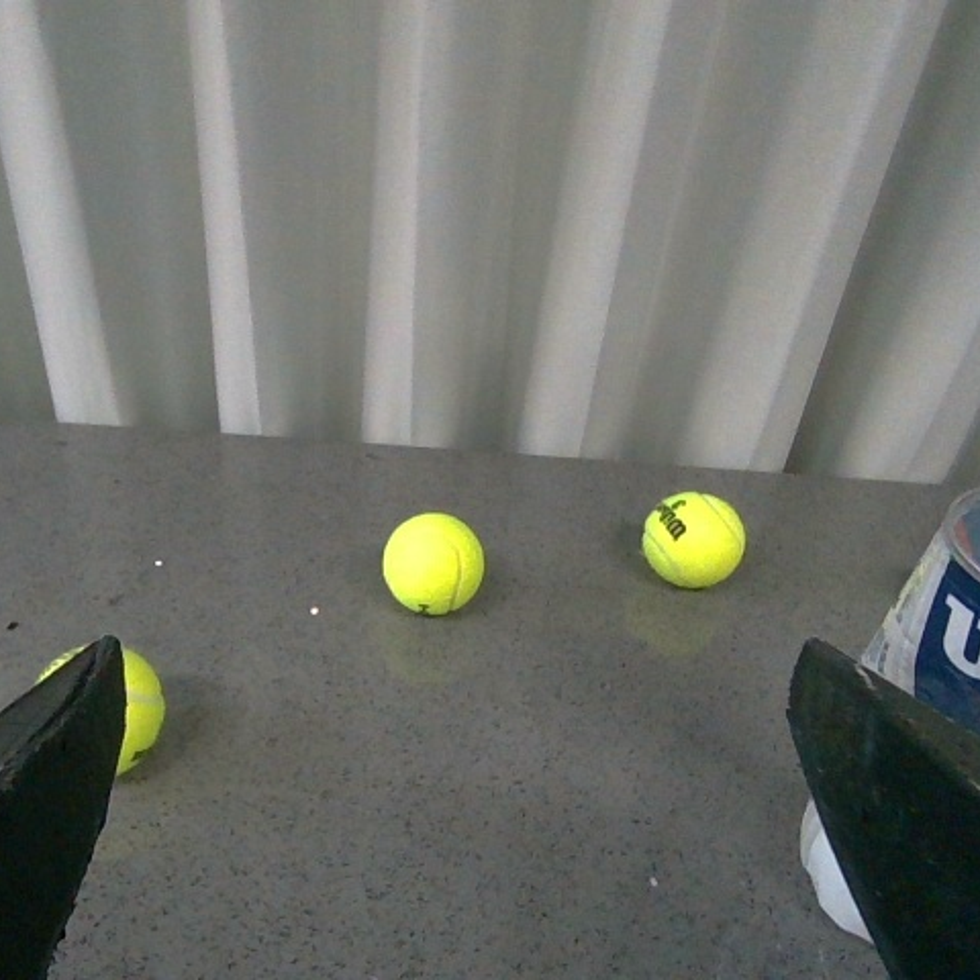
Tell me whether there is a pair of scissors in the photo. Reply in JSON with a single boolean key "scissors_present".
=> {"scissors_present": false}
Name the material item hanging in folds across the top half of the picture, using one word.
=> Curtain
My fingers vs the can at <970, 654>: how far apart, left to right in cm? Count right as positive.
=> 20.3
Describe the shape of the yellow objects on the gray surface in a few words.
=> Round, like spheres
